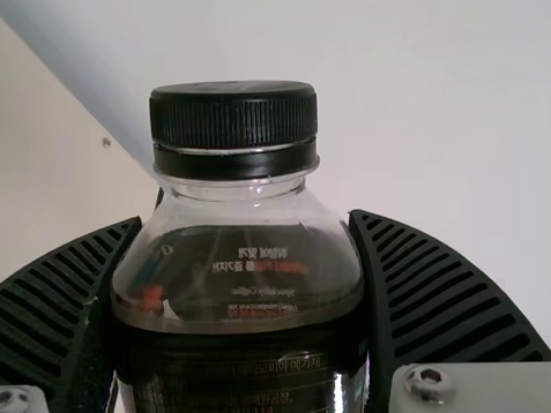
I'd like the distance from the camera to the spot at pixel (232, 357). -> 8.2 centimetres
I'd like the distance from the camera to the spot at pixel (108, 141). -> 65.5 centimetres
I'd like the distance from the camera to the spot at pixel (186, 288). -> 8.8 centimetres
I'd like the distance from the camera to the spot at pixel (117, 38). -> 58.6 centimetres
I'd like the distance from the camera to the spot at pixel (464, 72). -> 57.2 centimetres
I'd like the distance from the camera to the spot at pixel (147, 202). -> 75.1 centimetres
